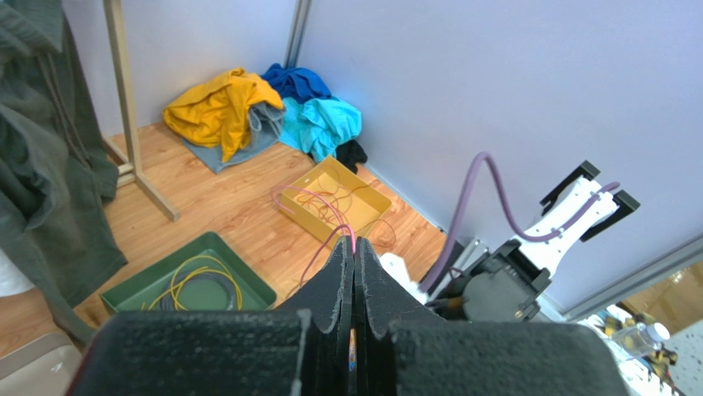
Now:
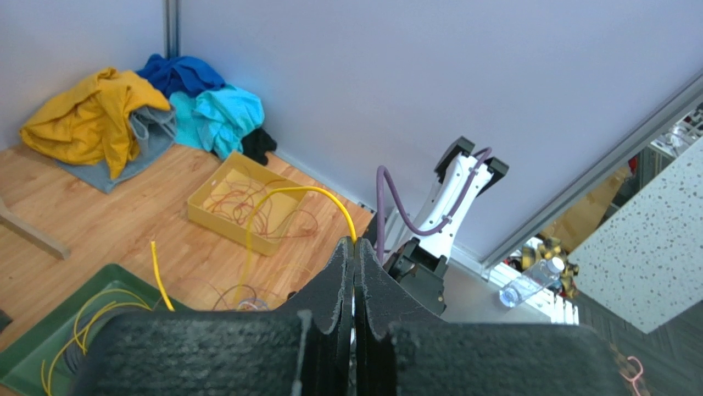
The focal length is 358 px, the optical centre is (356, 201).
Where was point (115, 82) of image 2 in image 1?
[243, 79]
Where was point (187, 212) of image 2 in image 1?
[278, 203]
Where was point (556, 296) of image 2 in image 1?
[651, 373]
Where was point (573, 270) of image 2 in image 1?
[669, 358]
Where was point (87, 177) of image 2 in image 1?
[203, 157]
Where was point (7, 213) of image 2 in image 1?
[142, 174]
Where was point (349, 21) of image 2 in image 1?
[460, 47]
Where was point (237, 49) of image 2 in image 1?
[348, 65]
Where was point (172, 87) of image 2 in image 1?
[285, 93]
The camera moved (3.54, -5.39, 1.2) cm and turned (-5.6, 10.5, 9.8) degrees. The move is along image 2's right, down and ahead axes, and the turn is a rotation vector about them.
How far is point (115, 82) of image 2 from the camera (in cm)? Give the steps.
Same point in image 1: (243, 79)
Lens distortion: small
With the camera's turn undone = (243, 79) rotated by (5.6, -10.5, -9.8) degrees = (134, 56)
Shift in y = 56 - 82 = -26 px
Pixels from centre = 56 - 201 = -145 px
Depth = (focal length * move down - pixels from centre * move ahead) / shift = (358 * (-5.39) - (-145) * 1.2) / (-26) = (-1929.62 - (-174)) / (-26) = -1755.62 / (-26) = 67.5 cm
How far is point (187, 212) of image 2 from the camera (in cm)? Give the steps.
Same point in image 1: (278, 203)
Lens distortion: small
With the camera's turn undone = (278, 203) rotated by (5.6, -10.5, -9.8) degrees = (204, 187)
Shift in y = 187 - 212 = -25 px
Pixels from centre = 187 - 201 = -14 px
Depth = (focal length * move down - pixels from centre * move ahead) / shift = (358 * (-5.39) - (-14) * 1.2) / (-25) = (-1929.62 - (-16.8)) / (-25) = -1912.82 / (-25) = 76.5 cm
